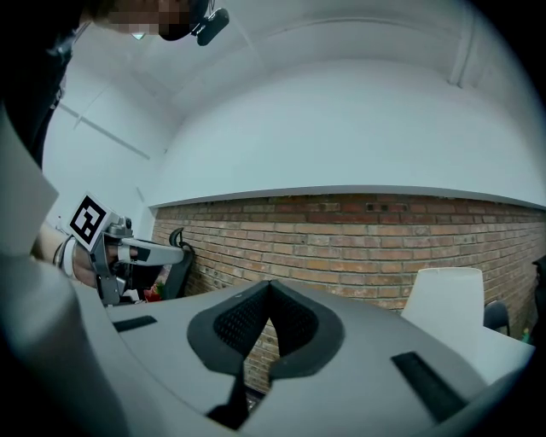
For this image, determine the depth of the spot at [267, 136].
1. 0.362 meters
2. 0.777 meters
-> 2
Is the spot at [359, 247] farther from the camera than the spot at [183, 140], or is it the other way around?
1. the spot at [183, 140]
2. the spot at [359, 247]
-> 1
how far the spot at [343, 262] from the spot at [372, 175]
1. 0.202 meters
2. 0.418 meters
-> 2
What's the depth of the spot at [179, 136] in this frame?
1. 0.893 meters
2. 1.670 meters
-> 2
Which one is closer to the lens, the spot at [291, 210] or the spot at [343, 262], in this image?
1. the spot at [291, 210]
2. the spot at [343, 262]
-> 2
